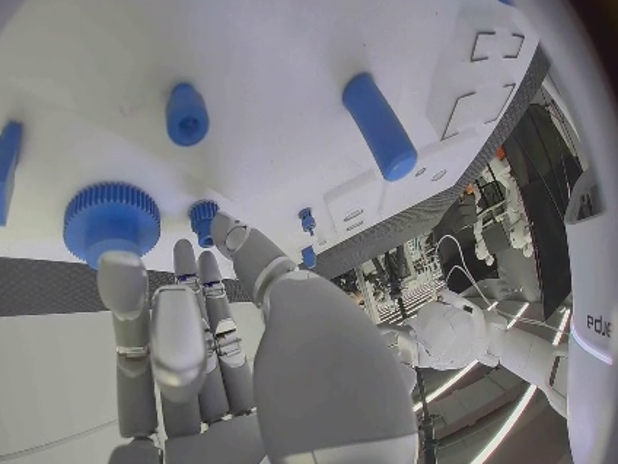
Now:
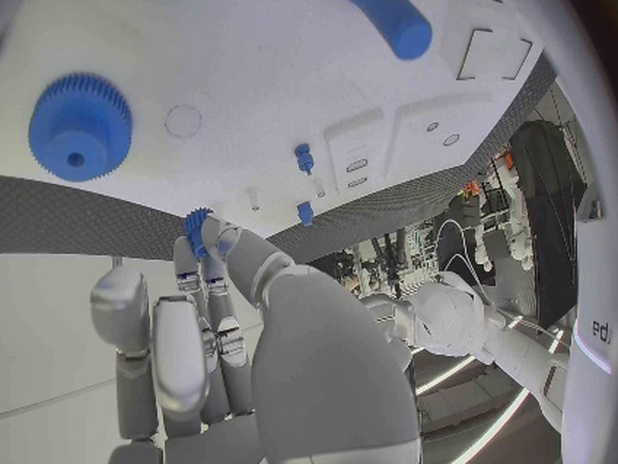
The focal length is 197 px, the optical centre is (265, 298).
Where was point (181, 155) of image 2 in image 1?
hidden
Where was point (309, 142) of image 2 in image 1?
[311, 205]
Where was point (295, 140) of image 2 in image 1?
[299, 208]
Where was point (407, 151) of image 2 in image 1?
[398, 193]
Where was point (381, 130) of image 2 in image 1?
[374, 185]
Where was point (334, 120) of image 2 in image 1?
[332, 187]
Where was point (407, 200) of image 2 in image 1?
[402, 224]
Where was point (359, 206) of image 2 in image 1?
[357, 239]
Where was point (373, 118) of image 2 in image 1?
[367, 179]
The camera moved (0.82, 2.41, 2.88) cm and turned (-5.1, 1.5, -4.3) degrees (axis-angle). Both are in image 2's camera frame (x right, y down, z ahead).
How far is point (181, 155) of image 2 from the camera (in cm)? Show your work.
Match in image 1: hidden, so can't triangulate
Depth by eye: about 12.6 cm
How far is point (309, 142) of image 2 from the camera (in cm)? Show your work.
Match in image 1: (311, 205)
Lens distortion: too large to triangulate
Depth by eye: about 14.9 cm
